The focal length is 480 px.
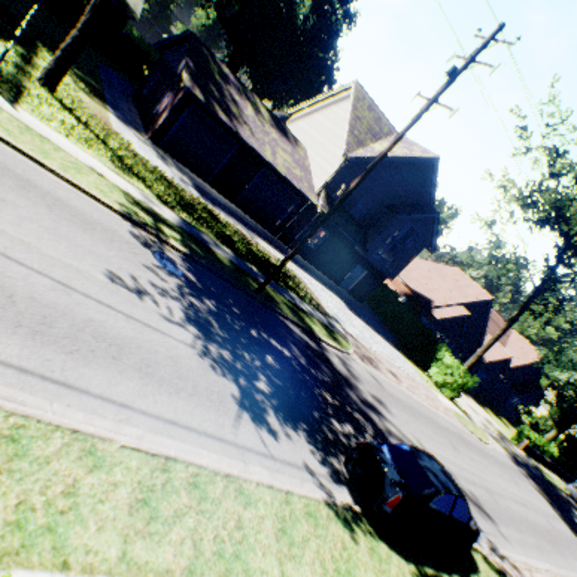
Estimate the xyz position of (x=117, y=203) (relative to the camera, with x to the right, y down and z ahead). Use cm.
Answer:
(-504, -247, 1440)

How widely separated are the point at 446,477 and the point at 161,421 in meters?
7.12

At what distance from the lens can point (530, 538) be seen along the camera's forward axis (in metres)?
19.2

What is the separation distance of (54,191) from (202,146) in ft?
53.9

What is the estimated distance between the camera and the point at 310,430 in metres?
11.9

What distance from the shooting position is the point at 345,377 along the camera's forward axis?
17.9 metres

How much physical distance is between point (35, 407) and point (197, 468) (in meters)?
2.55

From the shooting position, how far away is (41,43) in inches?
994

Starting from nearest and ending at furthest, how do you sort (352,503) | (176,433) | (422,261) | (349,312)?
(176,433), (352,503), (349,312), (422,261)

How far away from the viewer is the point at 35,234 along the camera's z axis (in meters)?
9.75

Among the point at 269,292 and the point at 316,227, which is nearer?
the point at 316,227

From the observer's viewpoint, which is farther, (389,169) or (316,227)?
(389,169)

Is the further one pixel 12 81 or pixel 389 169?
pixel 389 169

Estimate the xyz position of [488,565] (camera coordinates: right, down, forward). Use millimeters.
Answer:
(5735, 7961, 13115)

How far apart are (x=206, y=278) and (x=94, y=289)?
229 inches

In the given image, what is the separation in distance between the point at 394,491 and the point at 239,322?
21.8ft

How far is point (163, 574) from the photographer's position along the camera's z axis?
546 centimetres

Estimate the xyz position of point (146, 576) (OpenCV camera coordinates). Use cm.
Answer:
(-160, 327, 530)

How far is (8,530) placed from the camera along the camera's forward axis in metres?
4.65

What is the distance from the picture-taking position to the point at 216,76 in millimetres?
28368

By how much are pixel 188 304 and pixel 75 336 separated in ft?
15.1

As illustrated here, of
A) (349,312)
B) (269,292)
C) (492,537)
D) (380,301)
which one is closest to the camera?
(492,537)

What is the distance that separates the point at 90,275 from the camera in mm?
10064
